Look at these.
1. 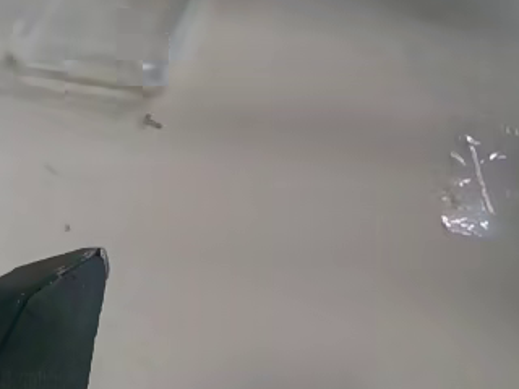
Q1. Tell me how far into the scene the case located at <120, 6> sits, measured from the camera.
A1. 10.7 inches.

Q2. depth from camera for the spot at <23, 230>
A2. 7.7 inches.

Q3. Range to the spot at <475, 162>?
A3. 9.0 inches.

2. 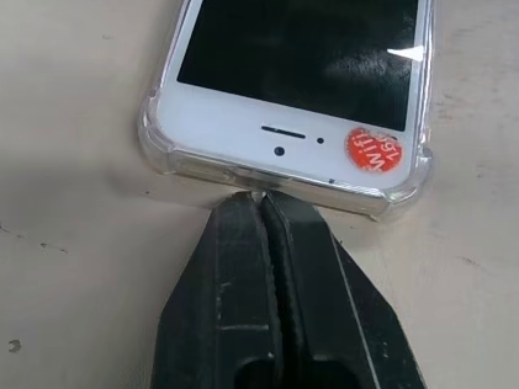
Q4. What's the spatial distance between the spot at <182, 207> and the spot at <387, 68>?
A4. 2.3 inches.

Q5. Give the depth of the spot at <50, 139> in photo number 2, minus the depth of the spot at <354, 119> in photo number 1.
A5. -5.3 inches.

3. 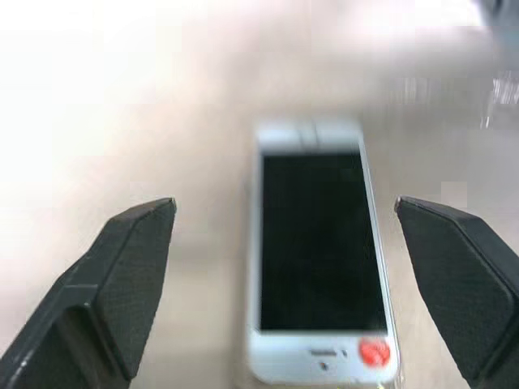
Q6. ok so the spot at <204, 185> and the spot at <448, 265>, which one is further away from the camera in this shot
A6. The spot at <204, 185>.

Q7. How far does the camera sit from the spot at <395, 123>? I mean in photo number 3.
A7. 7.7 inches.

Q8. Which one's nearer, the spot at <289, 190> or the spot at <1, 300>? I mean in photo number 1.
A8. The spot at <1, 300>.

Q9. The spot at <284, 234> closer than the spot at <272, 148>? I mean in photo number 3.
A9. Yes.

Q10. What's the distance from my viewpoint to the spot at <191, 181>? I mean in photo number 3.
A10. 7.3 inches.

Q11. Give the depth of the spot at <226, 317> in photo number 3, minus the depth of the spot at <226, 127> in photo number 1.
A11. -3.5 inches.

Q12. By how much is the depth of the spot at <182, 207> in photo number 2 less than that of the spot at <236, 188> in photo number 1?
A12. 4.4 inches.

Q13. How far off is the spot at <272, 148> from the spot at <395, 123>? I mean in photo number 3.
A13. 3.2 inches.

